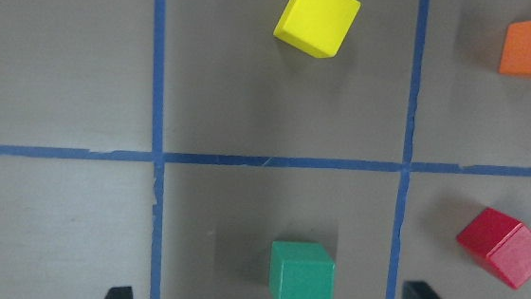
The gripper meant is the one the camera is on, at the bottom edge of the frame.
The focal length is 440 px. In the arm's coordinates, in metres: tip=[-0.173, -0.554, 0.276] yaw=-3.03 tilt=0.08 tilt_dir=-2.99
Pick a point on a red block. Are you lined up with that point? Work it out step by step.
Red block: pixel (496, 238)
Going straight down, the gripper lands at: (222, 166)
Error right in the picture ≈ 0.251 m
Error up in the picture ≈ -0.071 m
Picture right, in the arm's axes = (cos(yaw), sin(yaw)) = (cos(-3.03), sin(-3.03)) = (-0.994, -0.111)
Picture up, in the arm's axes = (-sin(yaw), cos(yaw)) = (0.111, -0.994)
Move = error right × picture right + error up × picture up = 0.251 × (-0.994, -0.111) + (-0.071) × (0.111, -0.994) = (-0.257, 0.043) m
New position = tip + move = (-0.173, -0.554) + (-0.257, 0.043) = (-0.430, -0.511) m
Distance to move = √((-0.257)² + 0.043²) = 0.261 m
Lined up (within 0.02 m)? 0.261 ≥ 0.02, so no
